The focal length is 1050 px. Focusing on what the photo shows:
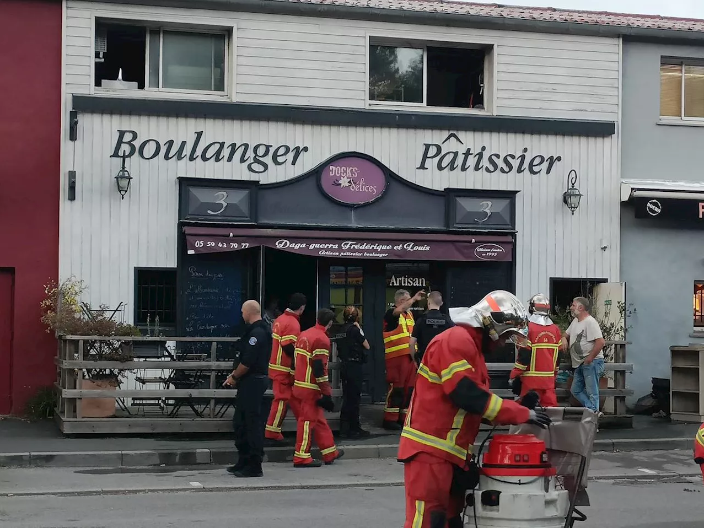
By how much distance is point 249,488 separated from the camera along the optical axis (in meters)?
10.7

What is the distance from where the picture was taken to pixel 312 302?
1675cm

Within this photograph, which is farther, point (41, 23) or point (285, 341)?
point (41, 23)

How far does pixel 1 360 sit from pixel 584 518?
11317mm

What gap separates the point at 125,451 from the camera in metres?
12.3

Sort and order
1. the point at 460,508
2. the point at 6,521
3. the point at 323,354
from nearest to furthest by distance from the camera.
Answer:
the point at 460,508 → the point at 6,521 → the point at 323,354

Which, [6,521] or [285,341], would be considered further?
[285,341]

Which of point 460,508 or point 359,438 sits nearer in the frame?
point 460,508

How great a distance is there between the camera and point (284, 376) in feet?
41.0

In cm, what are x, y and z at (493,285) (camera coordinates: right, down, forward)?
(231, 35, 1708)

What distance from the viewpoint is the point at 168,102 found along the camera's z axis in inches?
626

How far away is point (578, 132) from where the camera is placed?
57.6ft

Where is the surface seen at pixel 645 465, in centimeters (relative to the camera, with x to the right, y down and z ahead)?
(356, 245, 1269)

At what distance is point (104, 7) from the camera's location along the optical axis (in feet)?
51.7

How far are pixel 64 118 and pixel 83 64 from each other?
86 cm

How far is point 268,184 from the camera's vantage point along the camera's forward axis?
16.2 m

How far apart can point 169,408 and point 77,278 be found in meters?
2.65

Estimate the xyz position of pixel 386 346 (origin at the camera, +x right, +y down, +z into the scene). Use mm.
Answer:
(469, 1132, 14391)

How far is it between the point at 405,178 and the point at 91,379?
6023mm

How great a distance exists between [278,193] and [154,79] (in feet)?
8.55

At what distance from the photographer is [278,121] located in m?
16.4

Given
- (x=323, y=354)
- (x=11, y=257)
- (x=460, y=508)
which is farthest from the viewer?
(x=11, y=257)

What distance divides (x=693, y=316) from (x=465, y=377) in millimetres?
13383
